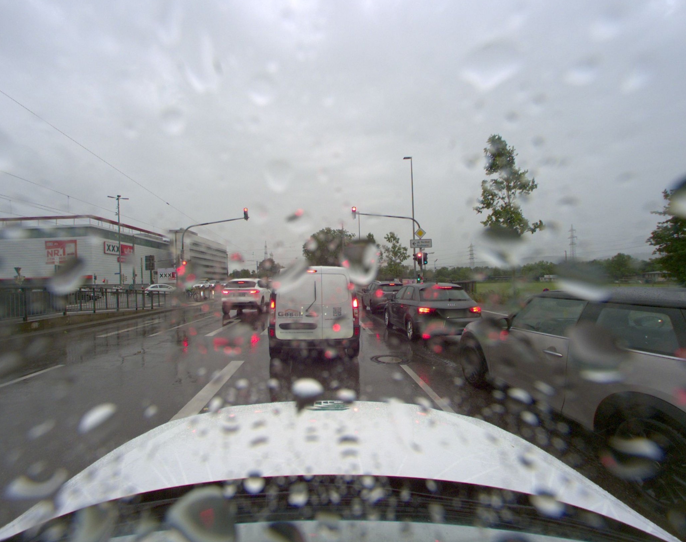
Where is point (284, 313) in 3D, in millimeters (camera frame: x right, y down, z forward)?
(-1095, 780, 5852)

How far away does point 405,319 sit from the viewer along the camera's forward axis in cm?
755

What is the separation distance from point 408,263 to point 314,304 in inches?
737

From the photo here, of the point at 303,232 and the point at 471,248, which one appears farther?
the point at 471,248

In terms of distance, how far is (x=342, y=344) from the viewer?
581cm

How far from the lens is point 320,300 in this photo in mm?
5837

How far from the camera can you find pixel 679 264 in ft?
107

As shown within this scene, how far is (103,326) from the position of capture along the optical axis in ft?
35.4

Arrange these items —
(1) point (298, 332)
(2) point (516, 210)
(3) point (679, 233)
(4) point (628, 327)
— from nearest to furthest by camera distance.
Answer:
(4) point (628, 327) < (1) point (298, 332) < (2) point (516, 210) < (3) point (679, 233)

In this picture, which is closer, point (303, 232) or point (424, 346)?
point (303, 232)

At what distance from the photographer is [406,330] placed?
305 inches

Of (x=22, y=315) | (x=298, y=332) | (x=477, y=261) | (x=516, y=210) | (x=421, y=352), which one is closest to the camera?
(x=298, y=332)

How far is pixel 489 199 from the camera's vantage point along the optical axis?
57.8 feet

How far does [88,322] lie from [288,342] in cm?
939

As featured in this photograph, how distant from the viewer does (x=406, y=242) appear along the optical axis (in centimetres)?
2383

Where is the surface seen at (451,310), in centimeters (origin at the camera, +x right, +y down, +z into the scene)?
(242, 90, 753)

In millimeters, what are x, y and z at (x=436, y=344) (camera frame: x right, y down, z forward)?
(2053, 1624, 7374)

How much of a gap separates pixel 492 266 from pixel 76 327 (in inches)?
884

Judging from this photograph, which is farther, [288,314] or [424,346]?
[424,346]

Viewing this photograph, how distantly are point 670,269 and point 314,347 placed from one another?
138 feet

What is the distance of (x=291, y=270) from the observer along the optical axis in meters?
5.95

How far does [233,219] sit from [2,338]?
16144 mm

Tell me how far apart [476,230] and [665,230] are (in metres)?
22.8
